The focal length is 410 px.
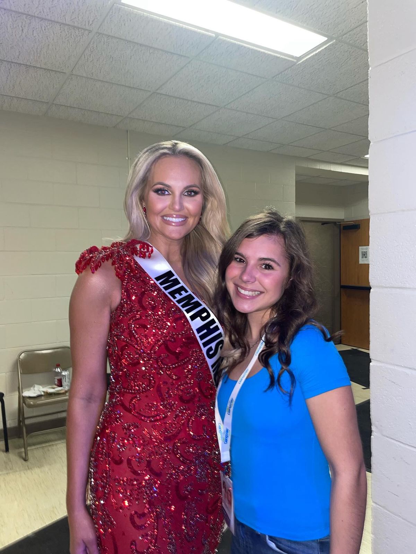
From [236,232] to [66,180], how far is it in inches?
118

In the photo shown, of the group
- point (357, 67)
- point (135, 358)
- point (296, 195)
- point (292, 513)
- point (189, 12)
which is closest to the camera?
point (292, 513)

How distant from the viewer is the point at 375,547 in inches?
46.8

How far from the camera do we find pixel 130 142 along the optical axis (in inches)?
156

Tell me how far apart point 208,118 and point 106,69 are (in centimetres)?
118

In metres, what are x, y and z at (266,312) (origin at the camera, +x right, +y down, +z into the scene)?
(0.15, 0.09, 1.08)

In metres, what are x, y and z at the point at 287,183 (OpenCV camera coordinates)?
(0.97, -1.14, 4.99)

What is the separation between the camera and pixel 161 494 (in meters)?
1.06

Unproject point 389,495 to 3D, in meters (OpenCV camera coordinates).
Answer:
(0.50, 0.61, 1.14)

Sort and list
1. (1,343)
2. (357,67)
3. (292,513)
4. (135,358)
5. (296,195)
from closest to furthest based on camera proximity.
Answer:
(292,513) < (135,358) < (357,67) < (1,343) < (296,195)

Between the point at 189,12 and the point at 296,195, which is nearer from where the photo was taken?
the point at 189,12

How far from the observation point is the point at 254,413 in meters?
0.92

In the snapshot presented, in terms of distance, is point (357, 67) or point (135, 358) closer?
point (135, 358)

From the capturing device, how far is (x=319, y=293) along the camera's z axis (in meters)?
1.09

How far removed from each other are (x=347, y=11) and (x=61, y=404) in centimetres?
357

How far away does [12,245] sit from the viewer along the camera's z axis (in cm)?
345

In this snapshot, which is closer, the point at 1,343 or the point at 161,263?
the point at 161,263

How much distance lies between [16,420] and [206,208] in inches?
120

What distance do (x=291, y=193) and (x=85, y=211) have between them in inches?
99.8

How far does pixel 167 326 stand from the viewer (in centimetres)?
114

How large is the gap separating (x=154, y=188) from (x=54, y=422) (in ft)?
10.2

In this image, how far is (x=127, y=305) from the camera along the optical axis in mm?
1128

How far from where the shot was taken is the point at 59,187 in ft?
11.9
